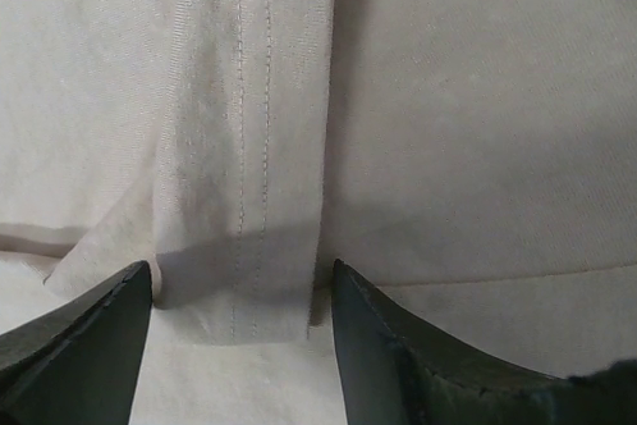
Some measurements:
Q: How far does the hand need to go straight ahead to be even with the fabric located at (237, 97) (meters)?
A: 0.030
